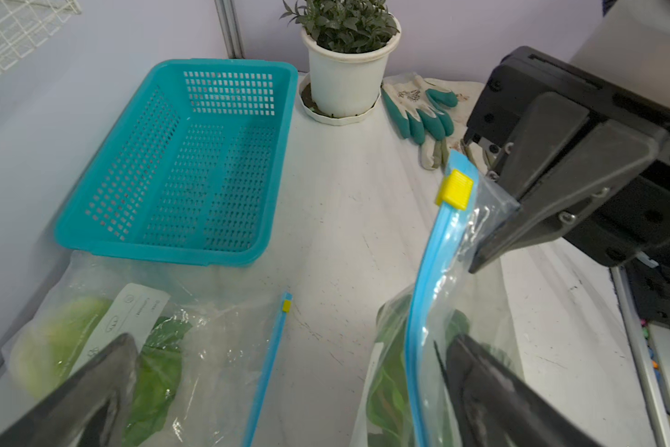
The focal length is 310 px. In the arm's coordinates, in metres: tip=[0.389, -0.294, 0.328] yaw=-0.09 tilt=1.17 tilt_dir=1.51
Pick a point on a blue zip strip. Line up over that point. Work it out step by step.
Blue zip strip: pixel (287, 296)
Spot straight below the gripper: (320, 423)
Offset right in the picture ≈ -0.037 m
Offset up in the picture ≈ 0.124 m
Picture right, in the arm's axes = (cos(yaw), sin(yaw)) = (cos(-0.09), sin(-0.09)) = (0.996, -0.090)
Picture up, in the arm's axes = (-sin(yaw), cos(yaw)) = (0.090, 0.996)
Move = offset right × picture right + offset up × picture up = -0.037 × (0.996, -0.090) + 0.124 × (0.090, 0.996) = (-0.026, 0.127) m
Target = tip + move = (0.389, -0.294) + (-0.026, 0.127) = (0.363, -0.167) m
Length of the move = √((-0.026)² + 0.127²) = 0.130 m
Already lined up (within 0.02 m)? 0.130 ≥ 0.02, so no
